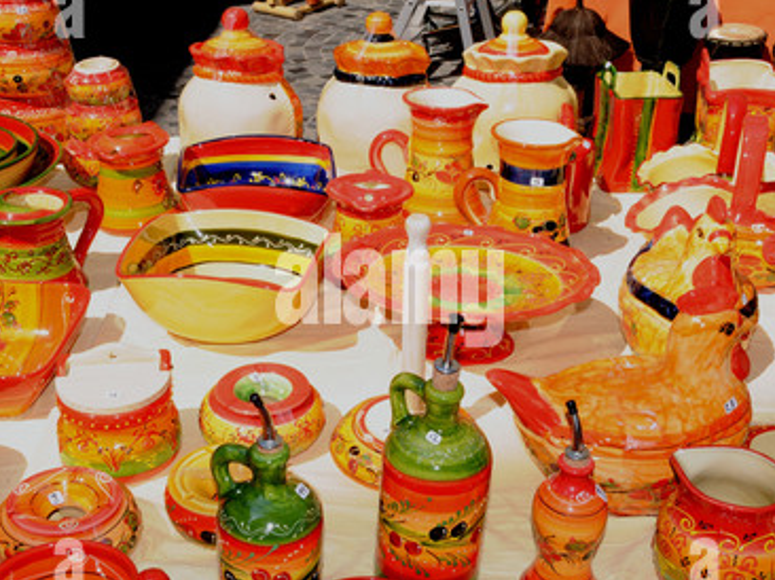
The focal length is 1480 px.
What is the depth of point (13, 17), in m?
2.172
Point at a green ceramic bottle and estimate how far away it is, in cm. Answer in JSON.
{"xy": [433, 487], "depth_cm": 129.2}
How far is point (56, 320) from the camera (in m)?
1.750
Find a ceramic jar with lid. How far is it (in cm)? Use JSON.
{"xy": [369, 94], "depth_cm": 209.6}
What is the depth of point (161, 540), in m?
1.449
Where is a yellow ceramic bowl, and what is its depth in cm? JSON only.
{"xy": [225, 274], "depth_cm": 183.0}
